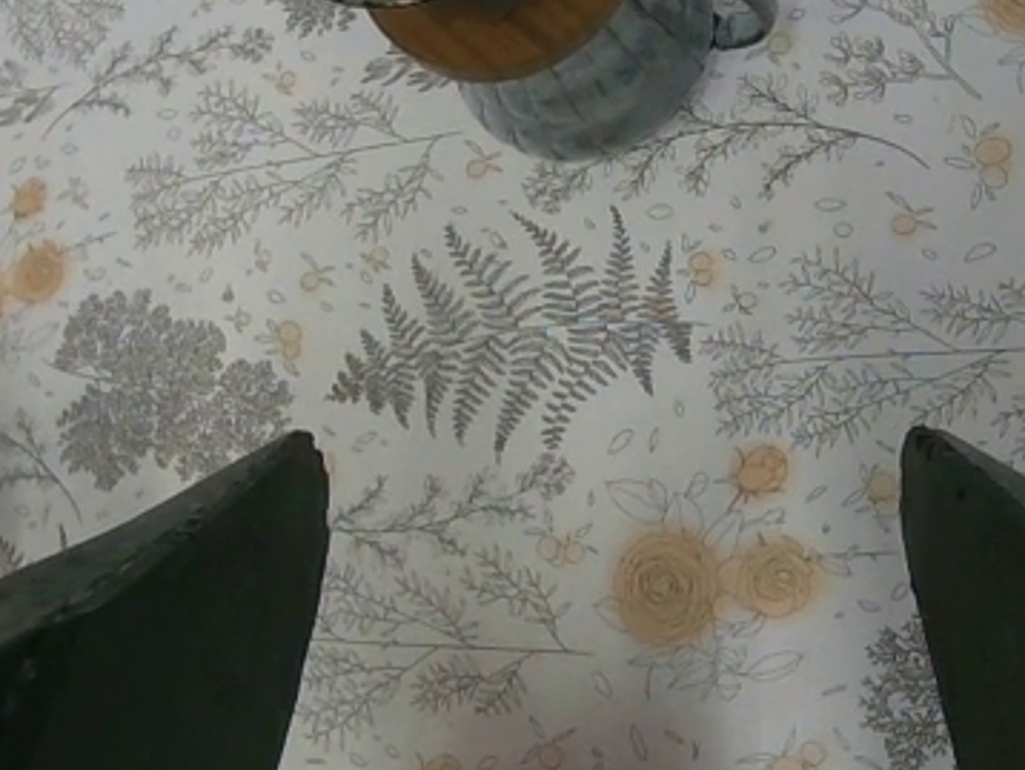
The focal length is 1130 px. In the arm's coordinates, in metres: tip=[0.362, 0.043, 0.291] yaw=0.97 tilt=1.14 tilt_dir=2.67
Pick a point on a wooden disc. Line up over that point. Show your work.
Wooden disc: at (499, 32)
Going straight down, the gripper lands at: (831, 551)
Error right in the image ≈ -0.083 m
Error up in the image ≈ 0.159 m
Image right, in the arm's axes = (cos(yaw), sin(yaw)) = (cos(0.97), sin(0.97)) = (0.565, 0.825)
Image up, in the arm's axes = (-sin(yaw), cos(yaw)) = (-0.825, 0.565)
Move = error right * image right + error up * image up = -0.083 * (0.565, 0.825) + 0.159 * (-0.825, 0.565) = (-0.178, 0.021) m
New position = tip + move = (0.362, 0.043) + (-0.178, 0.021) = (0.184, 0.064) m
Length of the move = sqrt((-0.178)^2 + 0.021^2) = 0.179 m
Lined up before the move (within 0.02 m)? 0.179 >= 0.02, so no
